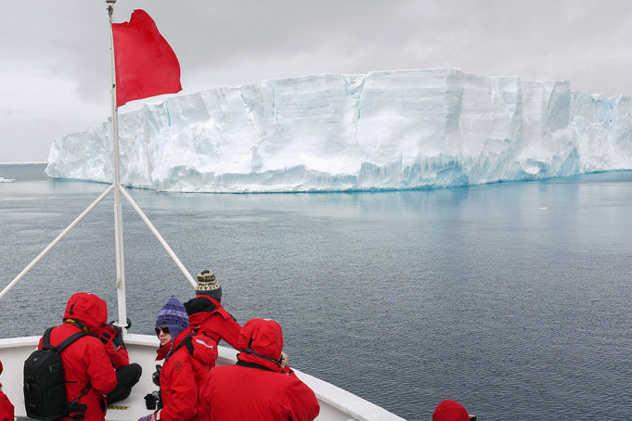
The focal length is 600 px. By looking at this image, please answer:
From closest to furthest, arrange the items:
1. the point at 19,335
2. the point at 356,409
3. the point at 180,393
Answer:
the point at 180,393
the point at 356,409
the point at 19,335

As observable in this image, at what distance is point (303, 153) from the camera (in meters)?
33.2

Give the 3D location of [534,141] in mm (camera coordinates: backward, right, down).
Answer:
(-38259, 13541, -4299)

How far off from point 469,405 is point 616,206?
2371cm

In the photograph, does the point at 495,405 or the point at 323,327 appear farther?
the point at 323,327

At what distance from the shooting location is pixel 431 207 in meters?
28.1

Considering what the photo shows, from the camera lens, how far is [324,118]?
32.4 meters

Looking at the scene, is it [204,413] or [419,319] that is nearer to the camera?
[204,413]

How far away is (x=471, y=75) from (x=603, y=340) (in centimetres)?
2615

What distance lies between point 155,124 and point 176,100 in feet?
10.2

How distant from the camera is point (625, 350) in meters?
8.59

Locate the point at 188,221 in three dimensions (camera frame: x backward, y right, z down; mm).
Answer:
(-23737, -5113, 425)

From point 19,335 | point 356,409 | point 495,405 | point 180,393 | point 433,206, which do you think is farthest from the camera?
point 433,206

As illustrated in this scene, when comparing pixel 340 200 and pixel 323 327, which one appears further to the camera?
pixel 340 200

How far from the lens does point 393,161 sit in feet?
108

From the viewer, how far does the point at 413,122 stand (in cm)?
3220

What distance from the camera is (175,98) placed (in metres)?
35.2

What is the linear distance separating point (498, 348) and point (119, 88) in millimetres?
6887

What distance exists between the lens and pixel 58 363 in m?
2.32

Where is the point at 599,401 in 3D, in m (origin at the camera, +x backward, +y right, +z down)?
(-6.90, 3.18, 2.15)

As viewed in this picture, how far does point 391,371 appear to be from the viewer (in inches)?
309

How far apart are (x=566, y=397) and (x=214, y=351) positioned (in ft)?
19.5

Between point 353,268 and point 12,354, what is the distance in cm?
1125
